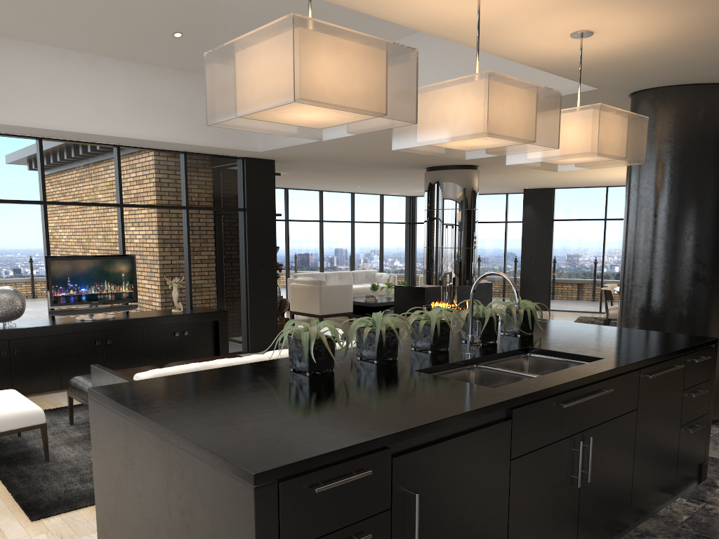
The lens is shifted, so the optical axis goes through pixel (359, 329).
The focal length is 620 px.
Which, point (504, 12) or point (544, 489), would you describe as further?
point (504, 12)

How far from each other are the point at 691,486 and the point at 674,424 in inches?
22.8

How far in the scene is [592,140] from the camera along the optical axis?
3.10 m

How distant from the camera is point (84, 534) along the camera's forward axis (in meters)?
3.46

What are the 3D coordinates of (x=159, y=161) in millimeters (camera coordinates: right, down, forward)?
(-2511, -2102, 7793)

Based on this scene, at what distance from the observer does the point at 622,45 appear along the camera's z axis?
357 cm

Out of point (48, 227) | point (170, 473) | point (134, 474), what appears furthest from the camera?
point (48, 227)

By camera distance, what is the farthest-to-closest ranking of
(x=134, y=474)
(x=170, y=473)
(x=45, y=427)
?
(x=45, y=427), (x=134, y=474), (x=170, y=473)

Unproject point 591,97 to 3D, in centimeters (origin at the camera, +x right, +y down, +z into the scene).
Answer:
(184, -183, 491)

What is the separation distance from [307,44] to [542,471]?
1745 millimetres

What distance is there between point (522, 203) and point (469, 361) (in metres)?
13.2

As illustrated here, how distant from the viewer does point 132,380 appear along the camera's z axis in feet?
12.9

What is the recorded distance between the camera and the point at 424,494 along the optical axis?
195cm

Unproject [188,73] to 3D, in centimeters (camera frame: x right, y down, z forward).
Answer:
(-200, -299, 724)

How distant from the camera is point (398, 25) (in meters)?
5.79

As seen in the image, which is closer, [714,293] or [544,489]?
[544,489]

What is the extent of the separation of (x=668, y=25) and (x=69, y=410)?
5198mm

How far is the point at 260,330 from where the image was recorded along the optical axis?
8.95 metres

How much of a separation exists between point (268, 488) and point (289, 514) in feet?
0.35

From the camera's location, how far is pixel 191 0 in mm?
5961

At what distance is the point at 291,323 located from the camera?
2756 mm

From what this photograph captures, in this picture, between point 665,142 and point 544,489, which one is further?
point 665,142

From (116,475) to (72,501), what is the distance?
1.94 meters
